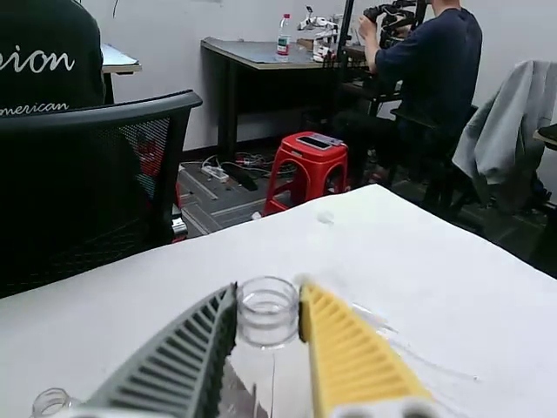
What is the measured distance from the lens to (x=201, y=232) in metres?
1.809

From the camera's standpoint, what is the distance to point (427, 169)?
1.865 meters

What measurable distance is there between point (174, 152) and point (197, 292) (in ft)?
0.870

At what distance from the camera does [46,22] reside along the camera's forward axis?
62.8cm

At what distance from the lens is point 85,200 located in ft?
2.003

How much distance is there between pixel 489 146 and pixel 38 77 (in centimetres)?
143.3

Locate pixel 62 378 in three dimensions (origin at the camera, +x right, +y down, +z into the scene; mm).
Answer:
(-200, 155, 363)

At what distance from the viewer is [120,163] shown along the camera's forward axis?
59.6 cm

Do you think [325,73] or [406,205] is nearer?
[406,205]

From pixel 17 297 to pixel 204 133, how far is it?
2101mm

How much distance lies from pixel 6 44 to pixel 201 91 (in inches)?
68.84

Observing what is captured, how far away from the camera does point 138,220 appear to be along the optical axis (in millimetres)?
729

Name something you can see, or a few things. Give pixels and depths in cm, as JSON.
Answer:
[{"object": "held bottle", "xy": [268, 309], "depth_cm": 13.0}]

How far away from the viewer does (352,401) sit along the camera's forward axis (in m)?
0.081

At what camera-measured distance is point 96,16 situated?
1800mm

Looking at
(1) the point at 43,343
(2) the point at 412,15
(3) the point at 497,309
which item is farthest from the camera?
(2) the point at 412,15

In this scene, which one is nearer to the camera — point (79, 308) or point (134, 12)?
point (79, 308)

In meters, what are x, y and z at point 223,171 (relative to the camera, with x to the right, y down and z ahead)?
(-0.332, -0.226, 2.325)
